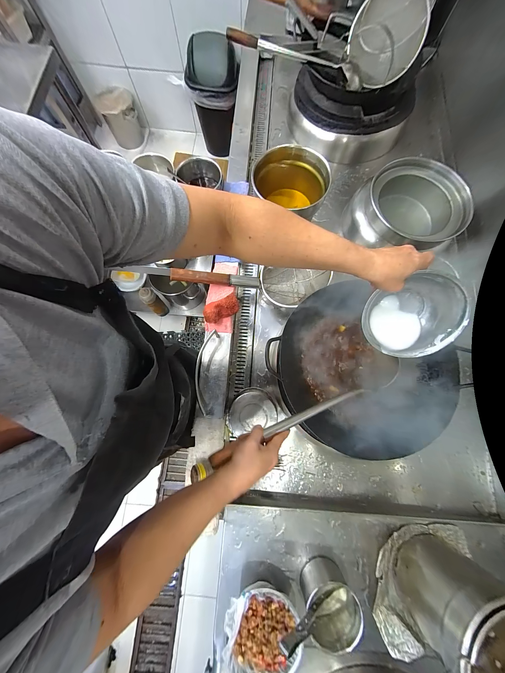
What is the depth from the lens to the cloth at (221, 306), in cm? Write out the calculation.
Edge pixels: (203, 317), (238, 302)
Physical size across the view ≈ 11.6 cm
Size in pixels = √((238 − 203)² + (317 − 302)²) = 38 px
Focal length ≈ 210 px
Distance = focal length × physical size / size in pixels = 210 × 11.6 / 38 = 64.1 cm
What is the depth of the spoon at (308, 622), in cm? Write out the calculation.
Edge pixels: (280, 648), (347, 589)
Physical size across the view ≈ 19.1 cm
Size in pixels = √((347 − 280)² + (648 − 589)²) = 89 px
Distance = focal length × physical size / size in pixels = 210 × 19.1 / 89 = 45.1 cm
